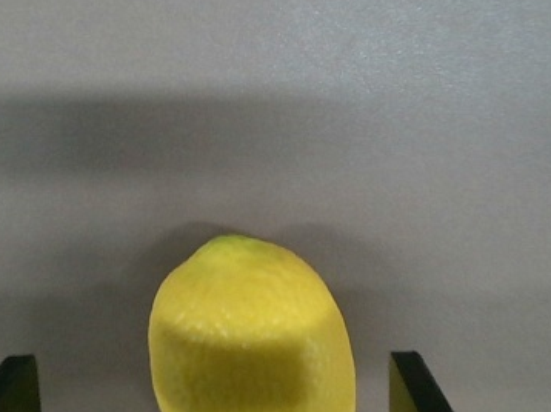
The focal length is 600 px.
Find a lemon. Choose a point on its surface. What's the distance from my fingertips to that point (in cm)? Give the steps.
Where the fingertips would meet: at (215, 362), depth ~ 16.4 cm
Lemon: at (248, 343), depth ~ 16.8 cm
Ahead = object depth - fingertip depth = 16.8 - 16.4 = 0.4 cm
Right of the fingertips ~ 0.9 cm
Down from the fingertips ~ -0.4 cm
Total distance = sqrt(ahead**2 + right**2 + down**2) = sqrt(0.4**2 + 0.9**2 + (-0.4)**2) = 1.1 cm
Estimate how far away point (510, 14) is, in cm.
20.8
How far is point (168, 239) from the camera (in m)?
0.222
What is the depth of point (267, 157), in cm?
21.7
